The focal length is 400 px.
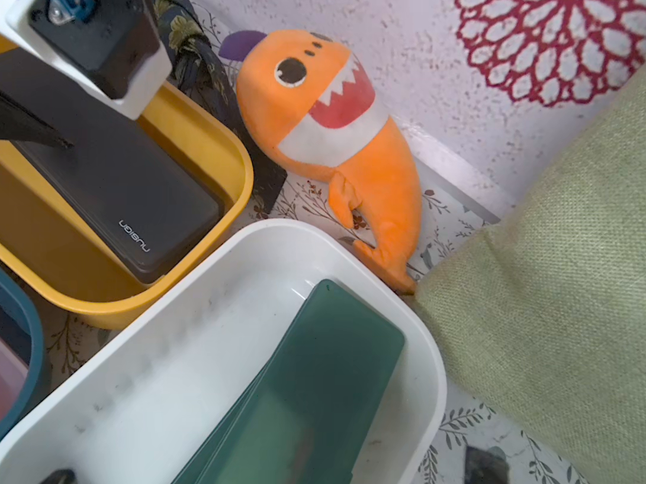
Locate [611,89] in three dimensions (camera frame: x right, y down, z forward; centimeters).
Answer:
(23.9, -11.8, 37.8)

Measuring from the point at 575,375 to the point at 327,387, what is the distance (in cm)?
15.4

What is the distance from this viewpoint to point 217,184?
313mm

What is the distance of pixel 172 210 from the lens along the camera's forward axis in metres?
0.258

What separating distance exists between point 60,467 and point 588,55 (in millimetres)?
480

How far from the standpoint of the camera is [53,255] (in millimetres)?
266

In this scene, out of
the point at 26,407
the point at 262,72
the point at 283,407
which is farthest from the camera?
the point at 262,72

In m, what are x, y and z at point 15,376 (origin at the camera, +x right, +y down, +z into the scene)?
(-0.174, 0.071, 0.200)

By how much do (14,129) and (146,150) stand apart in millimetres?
91

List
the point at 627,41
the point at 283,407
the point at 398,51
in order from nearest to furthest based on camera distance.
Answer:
the point at 283,407, the point at 627,41, the point at 398,51

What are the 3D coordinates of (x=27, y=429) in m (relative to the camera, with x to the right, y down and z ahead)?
(-0.137, 0.081, 0.163)

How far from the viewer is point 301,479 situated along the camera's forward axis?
0.212 meters

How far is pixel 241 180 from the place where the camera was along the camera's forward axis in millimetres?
281

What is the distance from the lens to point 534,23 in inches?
14.69

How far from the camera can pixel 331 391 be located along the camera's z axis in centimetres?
24.0

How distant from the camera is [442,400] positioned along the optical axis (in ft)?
0.810

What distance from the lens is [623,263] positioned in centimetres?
24.5

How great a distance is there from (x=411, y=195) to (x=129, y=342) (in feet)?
0.810

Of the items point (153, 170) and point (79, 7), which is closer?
point (79, 7)

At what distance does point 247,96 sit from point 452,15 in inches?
8.27

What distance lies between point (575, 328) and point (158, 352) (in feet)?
0.849

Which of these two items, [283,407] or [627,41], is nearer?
[283,407]
